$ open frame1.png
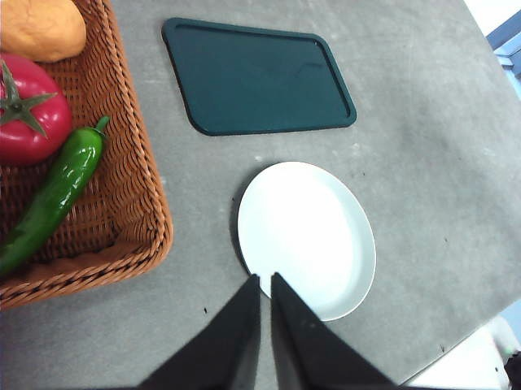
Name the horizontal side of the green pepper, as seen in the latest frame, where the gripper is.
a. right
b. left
a
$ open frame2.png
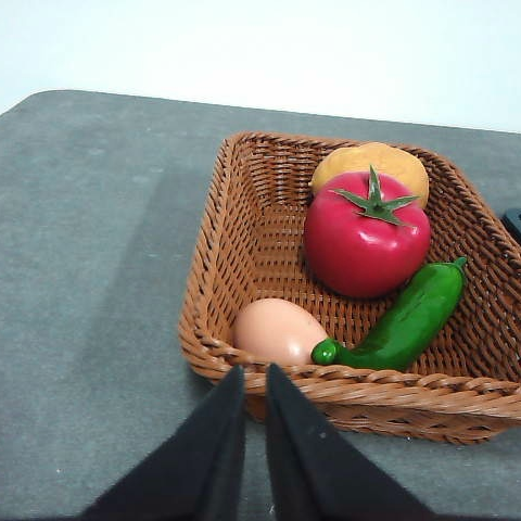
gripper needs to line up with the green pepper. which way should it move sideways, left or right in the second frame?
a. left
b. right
b
